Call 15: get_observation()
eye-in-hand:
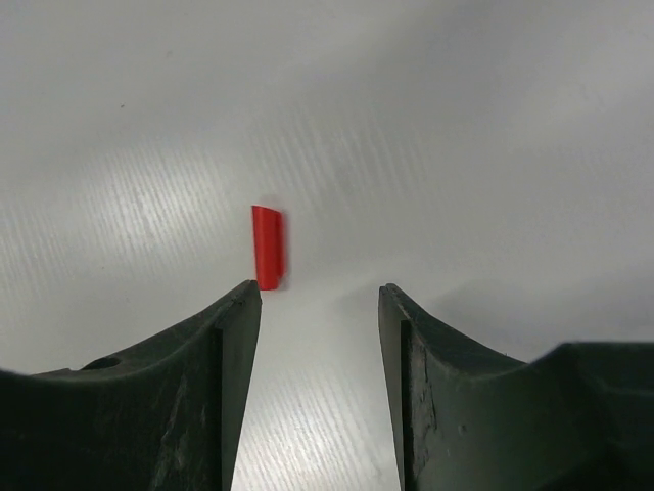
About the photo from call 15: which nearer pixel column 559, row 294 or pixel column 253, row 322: pixel column 253, row 322
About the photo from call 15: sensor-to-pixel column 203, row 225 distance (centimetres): 20.9
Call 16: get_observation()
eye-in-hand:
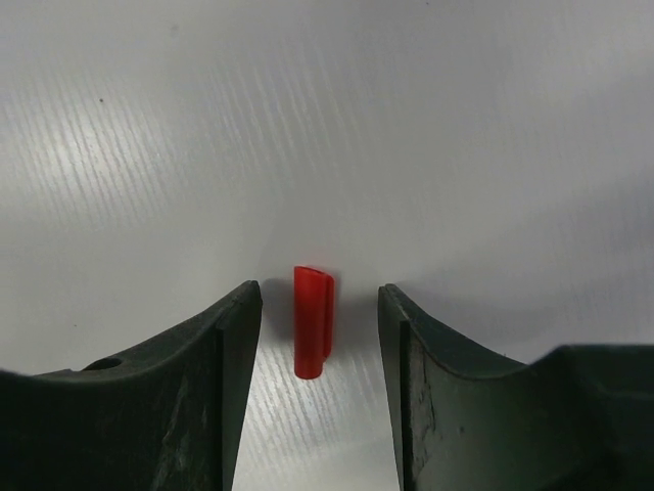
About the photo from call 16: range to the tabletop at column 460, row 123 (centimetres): 14.1
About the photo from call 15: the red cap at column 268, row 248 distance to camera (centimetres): 19.7
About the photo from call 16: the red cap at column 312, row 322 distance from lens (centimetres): 14.7
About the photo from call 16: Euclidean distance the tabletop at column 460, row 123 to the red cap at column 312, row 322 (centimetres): 8.8
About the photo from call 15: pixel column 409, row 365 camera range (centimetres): 8.8
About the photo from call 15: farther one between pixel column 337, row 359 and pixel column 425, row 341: pixel column 337, row 359
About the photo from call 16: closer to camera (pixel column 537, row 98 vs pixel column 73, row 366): pixel column 537, row 98
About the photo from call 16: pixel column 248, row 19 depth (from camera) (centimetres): 13.9
